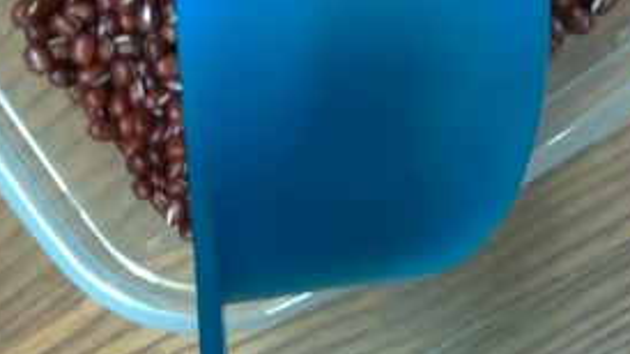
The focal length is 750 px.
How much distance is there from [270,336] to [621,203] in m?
0.111

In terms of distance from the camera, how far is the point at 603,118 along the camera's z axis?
14.7 centimetres

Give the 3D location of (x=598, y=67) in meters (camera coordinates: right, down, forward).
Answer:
(0.055, -0.021, 0.151)

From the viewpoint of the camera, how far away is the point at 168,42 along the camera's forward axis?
0.188 m

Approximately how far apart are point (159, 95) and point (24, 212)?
4.9cm

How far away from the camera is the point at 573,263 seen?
22.5cm

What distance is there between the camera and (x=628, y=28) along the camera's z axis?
0.510ft

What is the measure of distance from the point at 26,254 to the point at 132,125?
78 millimetres

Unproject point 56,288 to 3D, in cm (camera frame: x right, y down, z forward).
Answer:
(-8.5, 3.7, 23.7)

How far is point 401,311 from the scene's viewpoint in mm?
230

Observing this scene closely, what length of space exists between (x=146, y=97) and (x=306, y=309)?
0.086 meters

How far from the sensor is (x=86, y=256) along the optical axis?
0.519ft

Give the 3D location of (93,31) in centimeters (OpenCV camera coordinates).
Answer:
(-5.6, -3.7, 18.5)

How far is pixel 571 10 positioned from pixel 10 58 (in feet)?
0.416

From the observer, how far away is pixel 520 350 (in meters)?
0.230

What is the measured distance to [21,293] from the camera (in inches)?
9.36

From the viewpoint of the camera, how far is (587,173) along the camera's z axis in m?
0.220
